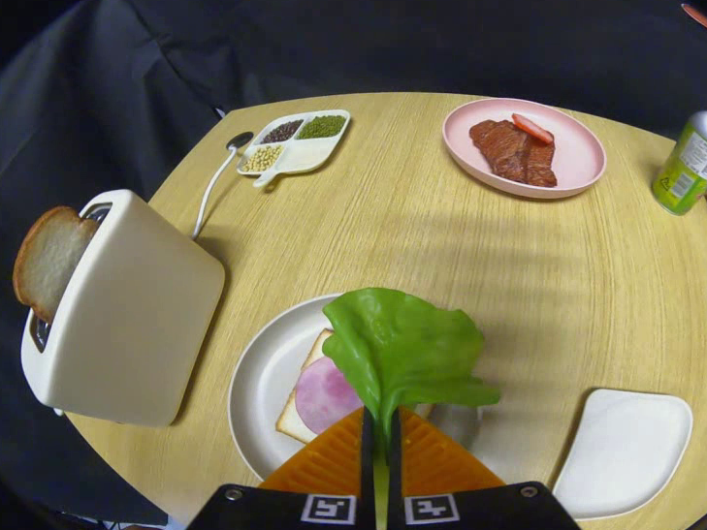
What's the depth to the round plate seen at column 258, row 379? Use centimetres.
~25.9 centimetres.

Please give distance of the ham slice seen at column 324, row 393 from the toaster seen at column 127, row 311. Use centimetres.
~18.1 centimetres.

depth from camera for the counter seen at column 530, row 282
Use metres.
~0.252 metres.

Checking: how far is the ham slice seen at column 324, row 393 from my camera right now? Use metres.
~0.219 metres.

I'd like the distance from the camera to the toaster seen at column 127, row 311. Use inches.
~8.4 inches.

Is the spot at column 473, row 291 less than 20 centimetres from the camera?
No.

